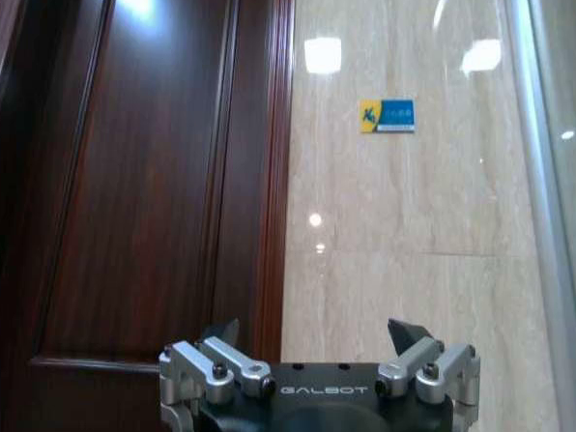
Depth to the small blue-yellow sign at (387, 114), please. A rough figure will do. Answer in a sentence.
Answer: The z-distance from the camera to the small blue-yellow sign at (387, 114) is 746mm.
Depth to the point at (443, 61), please. A rough figure will do. Answer in a sentence.
Answer: The z-distance from the camera to the point at (443, 61) is 762mm.
Depth to the point at (431, 187), please. A rough figure will do. Answer in a sentence.
Answer: The z-distance from the camera to the point at (431, 187) is 693mm.
Depth to the point at (12, 355), please. A rough figure will do. Answer in a sentence.
Answer: The z-distance from the camera to the point at (12, 355) is 821mm.
Depth to the point at (164, 216), please. A rough figure will do. Answer in a sentence.
Answer: The z-distance from the camera to the point at (164, 216) is 864mm.
Depth to the point at (192, 250), please. A rough figure will do. Answer in a sentence.
Answer: The z-distance from the camera to the point at (192, 250) is 832mm.
